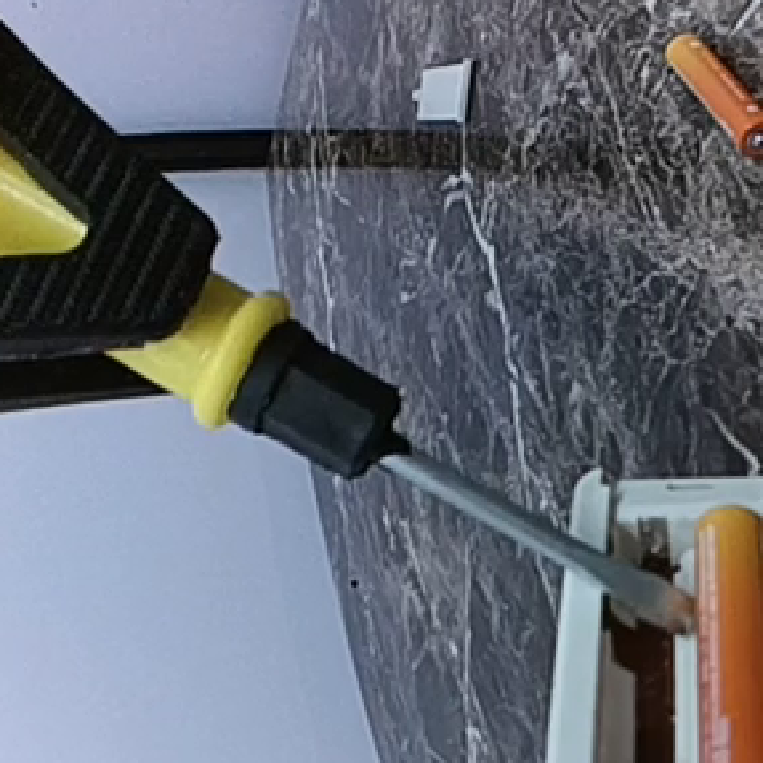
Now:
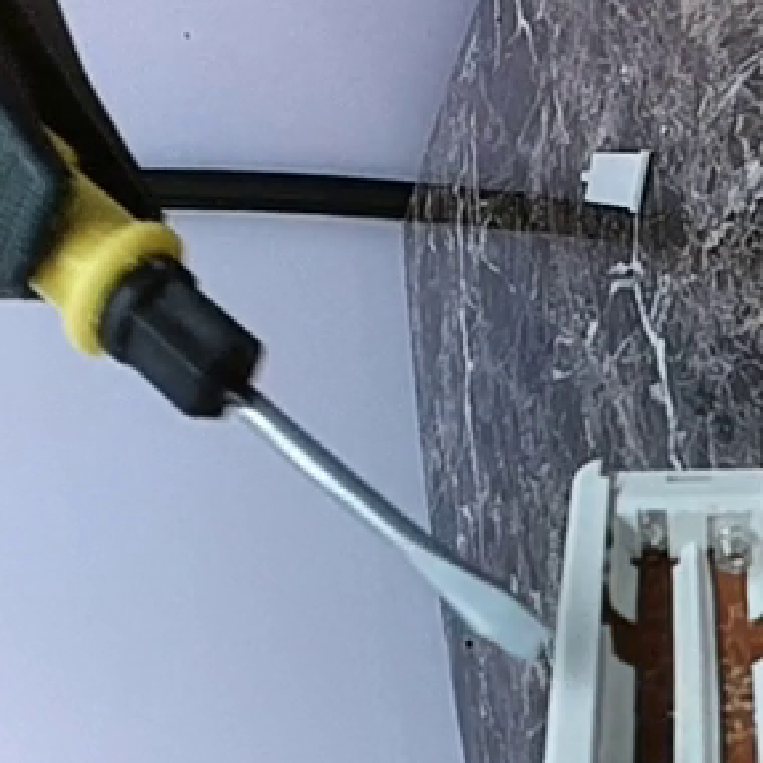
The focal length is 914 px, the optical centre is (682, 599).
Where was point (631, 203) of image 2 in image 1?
[457, 114]
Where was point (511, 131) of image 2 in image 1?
[353, 62]
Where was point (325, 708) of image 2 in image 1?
[222, 665]
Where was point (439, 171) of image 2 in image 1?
[294, 113]
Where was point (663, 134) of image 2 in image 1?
[483, 40]
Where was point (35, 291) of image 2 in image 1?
moved
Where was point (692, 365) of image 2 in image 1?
[520, 266]
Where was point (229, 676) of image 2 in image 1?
[125, 644]
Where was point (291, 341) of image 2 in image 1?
hidden
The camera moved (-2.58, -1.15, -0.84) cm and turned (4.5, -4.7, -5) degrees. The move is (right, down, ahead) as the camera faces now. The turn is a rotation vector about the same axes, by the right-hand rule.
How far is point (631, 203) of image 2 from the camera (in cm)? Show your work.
Match in image 1: (457, 114)
Lens distortion: too large to triangulate
Depth by eye: about 35.5 cm
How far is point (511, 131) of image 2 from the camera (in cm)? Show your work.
Match in image 1: (353, 62)
Lens distortion: too large to triangulate
Depth by eye: about 50.0 cm
